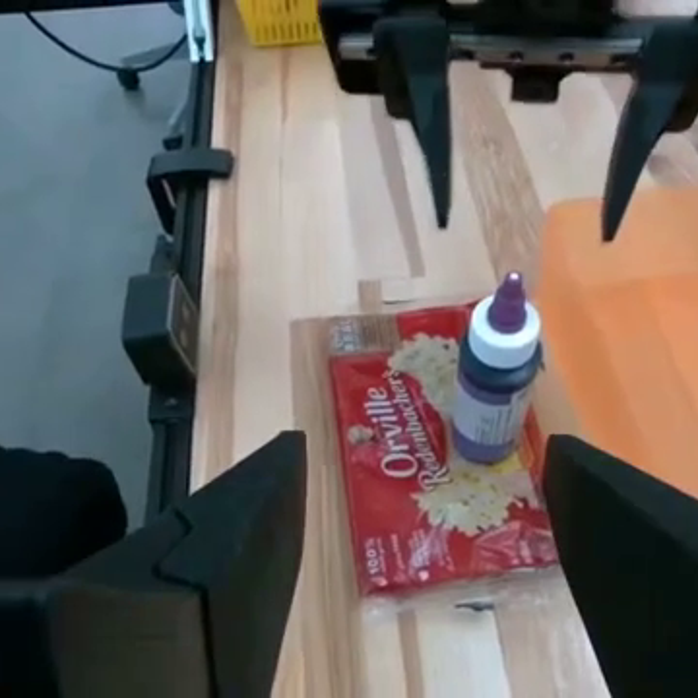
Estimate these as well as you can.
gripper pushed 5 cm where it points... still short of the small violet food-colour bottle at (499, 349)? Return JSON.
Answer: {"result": true}
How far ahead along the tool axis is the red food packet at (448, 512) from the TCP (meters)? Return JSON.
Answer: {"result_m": 0.157}
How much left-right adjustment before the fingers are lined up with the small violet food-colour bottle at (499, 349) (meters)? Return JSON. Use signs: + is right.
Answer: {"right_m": 0.039}
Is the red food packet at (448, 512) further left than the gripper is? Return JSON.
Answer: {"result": false}
